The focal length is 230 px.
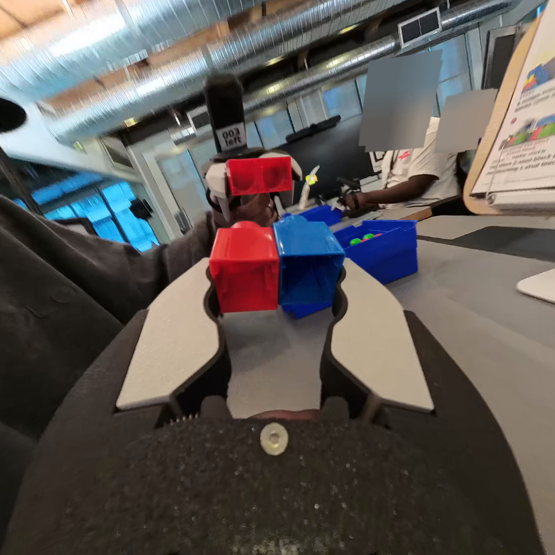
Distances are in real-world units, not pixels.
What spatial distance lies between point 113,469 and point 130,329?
45 millimetres

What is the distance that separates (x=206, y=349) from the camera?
7.3 cm

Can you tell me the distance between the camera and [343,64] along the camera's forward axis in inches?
155.17

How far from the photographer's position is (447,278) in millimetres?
405

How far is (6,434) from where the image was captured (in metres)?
0.203

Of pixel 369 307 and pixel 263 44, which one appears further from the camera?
pixel 263 44

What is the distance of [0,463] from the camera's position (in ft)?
0.620

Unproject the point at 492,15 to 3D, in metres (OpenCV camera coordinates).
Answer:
(3.788, -4.606, 4.093)

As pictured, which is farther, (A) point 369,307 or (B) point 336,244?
(B) point 336,244

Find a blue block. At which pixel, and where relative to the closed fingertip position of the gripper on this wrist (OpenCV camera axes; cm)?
[309, 264], offset (1.8, 0.2, -1.7)

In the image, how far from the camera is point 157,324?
82mm

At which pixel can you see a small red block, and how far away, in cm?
(244, 270), 11.0 cm

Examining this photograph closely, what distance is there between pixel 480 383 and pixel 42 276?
500 mm

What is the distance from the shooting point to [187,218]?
1.917 meters

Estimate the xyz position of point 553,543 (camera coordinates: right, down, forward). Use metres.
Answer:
(0.147, 0.142, 0.124)

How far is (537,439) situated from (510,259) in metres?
0.340

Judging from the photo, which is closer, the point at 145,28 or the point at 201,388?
the point at 201,388

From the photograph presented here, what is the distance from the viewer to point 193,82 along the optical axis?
112.54 inches

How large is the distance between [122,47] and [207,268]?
3.289 meters
